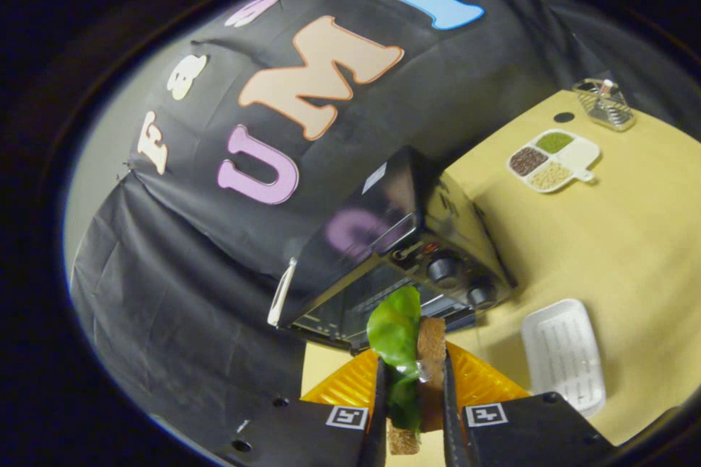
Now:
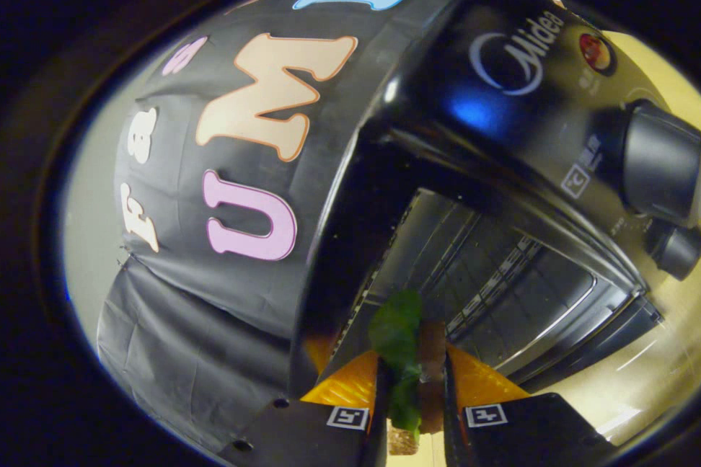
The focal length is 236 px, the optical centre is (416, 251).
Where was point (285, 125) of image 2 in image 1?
[317, 111]
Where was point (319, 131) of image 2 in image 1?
[341, 122]
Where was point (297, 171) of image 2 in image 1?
[312, 147]
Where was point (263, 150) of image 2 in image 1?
[292, 125]
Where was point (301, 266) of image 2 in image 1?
[290, 215]
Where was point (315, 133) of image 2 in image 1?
[337, 123]
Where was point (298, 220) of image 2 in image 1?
[301, 180]
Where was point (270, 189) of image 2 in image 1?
[286, 153]
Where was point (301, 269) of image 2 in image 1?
[290, 219]
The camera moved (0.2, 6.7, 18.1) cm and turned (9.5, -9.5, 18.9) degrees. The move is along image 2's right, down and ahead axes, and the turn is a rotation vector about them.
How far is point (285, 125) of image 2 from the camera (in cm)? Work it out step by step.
In image 1: (317, 111)
Lens distortion: too large to triangulate
Estimated depth ≈ 37.6 cm
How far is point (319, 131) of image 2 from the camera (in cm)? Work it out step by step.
In image 1: (341, 122)
Lens distortion: too large to triangulate
Estimated depth ≈ 40.9 cm
